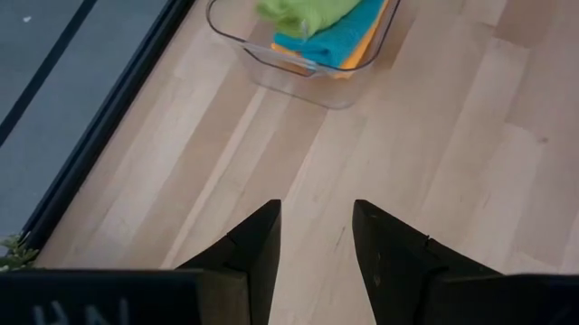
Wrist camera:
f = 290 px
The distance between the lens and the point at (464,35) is 35.8 cm.
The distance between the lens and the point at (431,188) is 32.2 cm.
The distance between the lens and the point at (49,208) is 36.2 cm.
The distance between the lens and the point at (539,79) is 33.5 cm.
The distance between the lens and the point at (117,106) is 37.9 cm.
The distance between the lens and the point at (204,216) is 34.4 cm.
